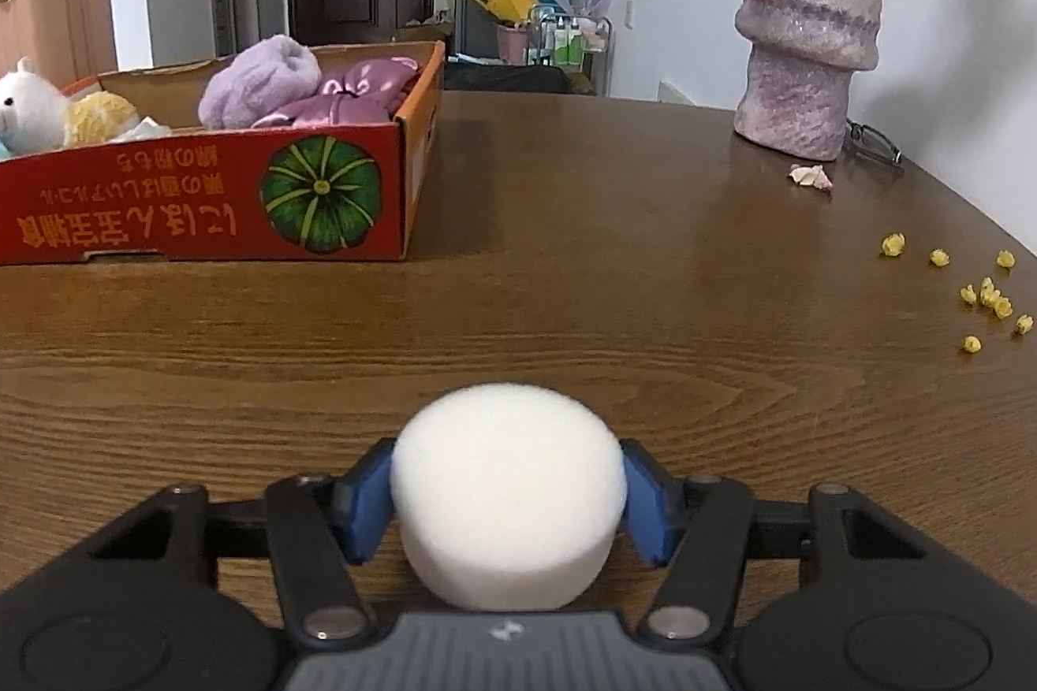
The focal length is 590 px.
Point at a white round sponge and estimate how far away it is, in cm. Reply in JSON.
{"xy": [509, 478], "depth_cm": 11.4}
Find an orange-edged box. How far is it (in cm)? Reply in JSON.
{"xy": [259, 194], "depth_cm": 25.5}
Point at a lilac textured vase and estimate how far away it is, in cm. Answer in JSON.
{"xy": [811, 9], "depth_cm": 38.8}
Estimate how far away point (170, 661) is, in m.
0.044
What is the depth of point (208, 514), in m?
0.079
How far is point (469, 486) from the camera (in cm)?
11.2
